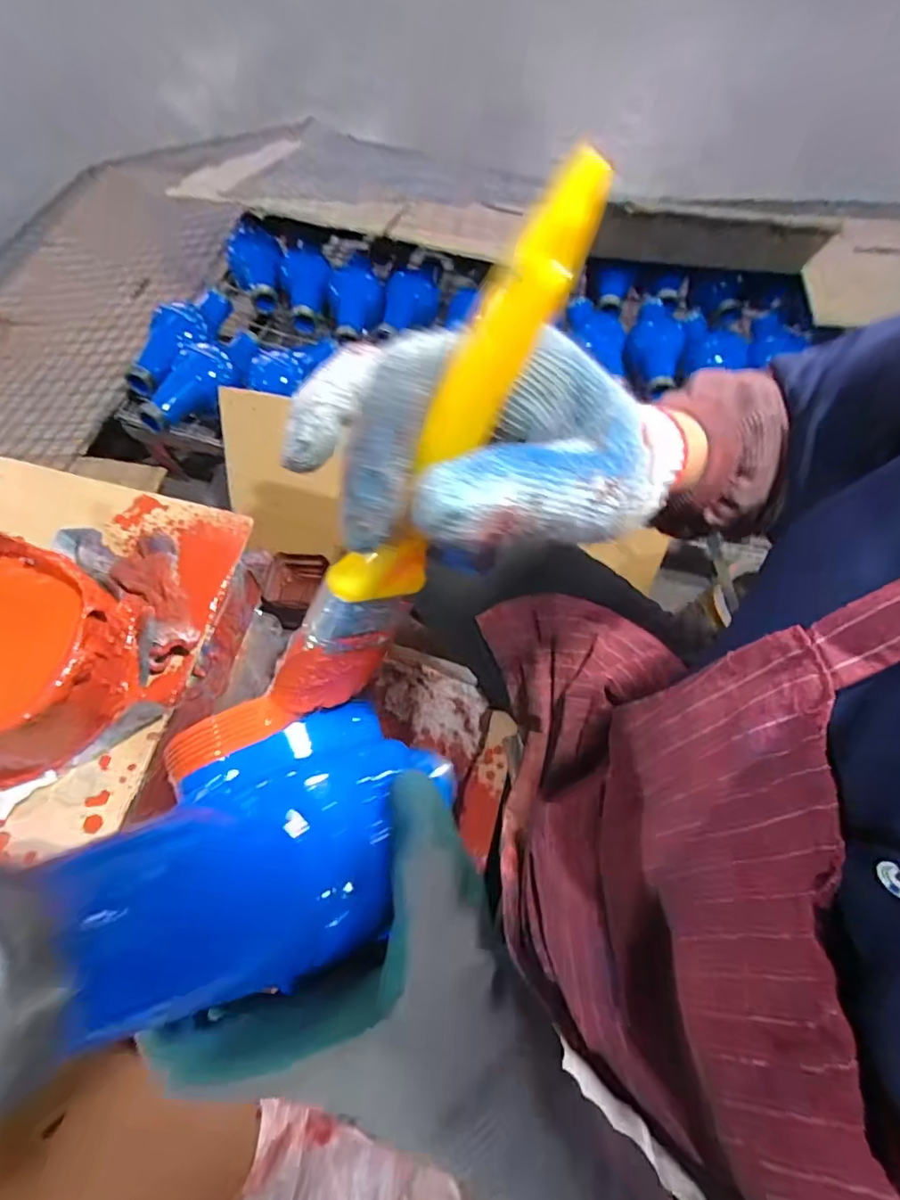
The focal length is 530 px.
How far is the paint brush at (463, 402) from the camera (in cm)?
15.5
